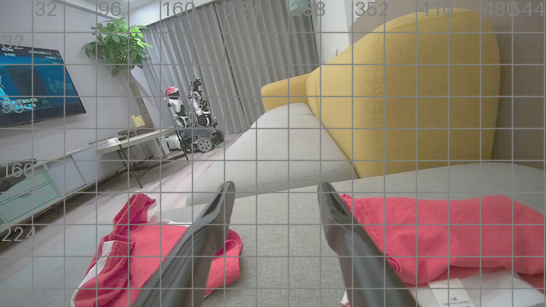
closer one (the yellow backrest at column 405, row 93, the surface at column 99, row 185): yellow backrest at column 405, row 93
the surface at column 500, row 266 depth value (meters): 0.2
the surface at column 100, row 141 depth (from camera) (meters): 2.3
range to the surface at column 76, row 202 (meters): 2.1
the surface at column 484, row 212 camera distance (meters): 0.2
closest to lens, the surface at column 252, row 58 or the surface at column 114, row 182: surface at column 114, row 182
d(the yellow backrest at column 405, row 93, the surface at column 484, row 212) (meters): 0.3
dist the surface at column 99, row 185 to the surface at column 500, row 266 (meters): 3.4
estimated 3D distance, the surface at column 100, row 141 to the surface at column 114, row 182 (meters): 0.5
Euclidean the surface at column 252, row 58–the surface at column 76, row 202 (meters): 3.1
